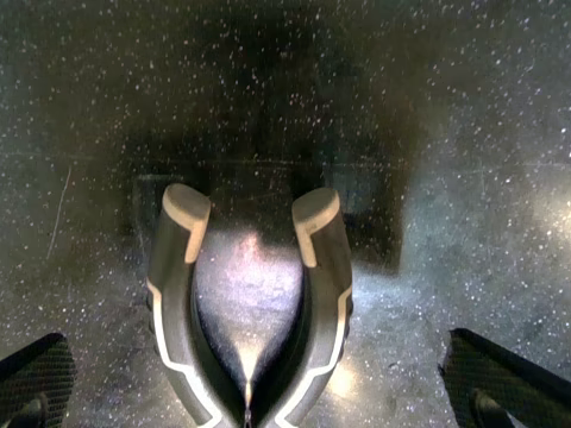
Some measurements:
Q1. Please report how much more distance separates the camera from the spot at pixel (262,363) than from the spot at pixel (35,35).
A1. about 4.3 cm

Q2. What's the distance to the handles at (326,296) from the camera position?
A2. about 10.2 cm

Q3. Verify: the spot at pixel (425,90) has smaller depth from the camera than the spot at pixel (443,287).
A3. yes

